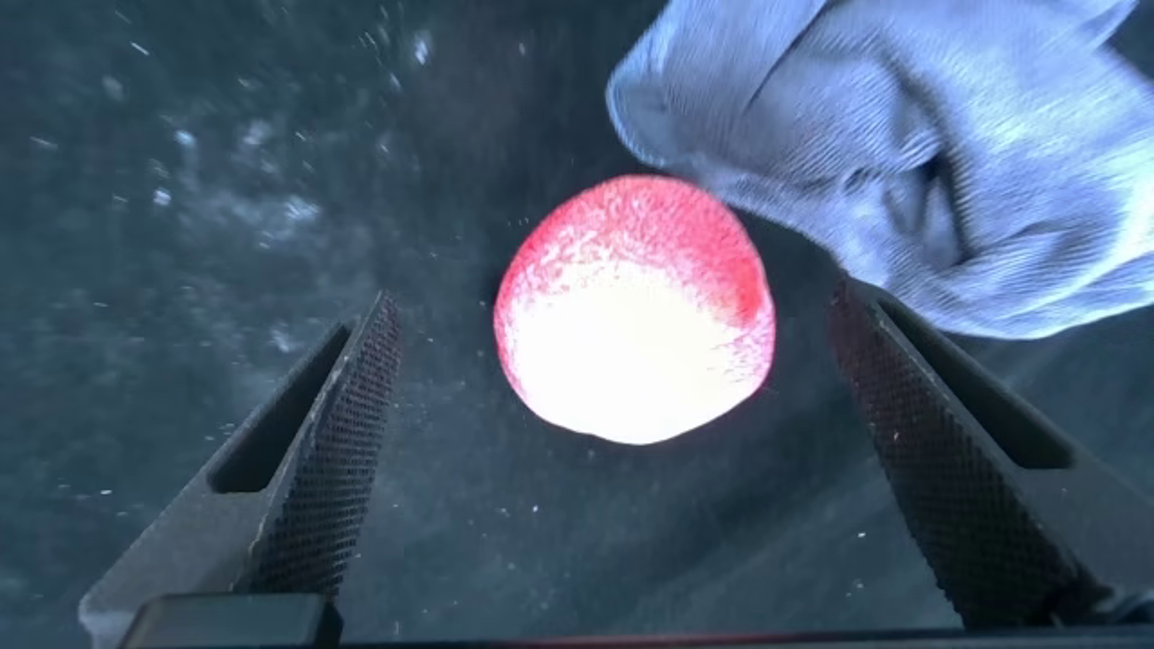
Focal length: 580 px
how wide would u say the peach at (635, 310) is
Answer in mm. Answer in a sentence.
The true width of the peach at (635, 310) is 62 mm.

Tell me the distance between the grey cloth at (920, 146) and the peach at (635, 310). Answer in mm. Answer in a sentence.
The grey cloth at (920, 146) and the peach at (635, 310) are 76 mm apart.

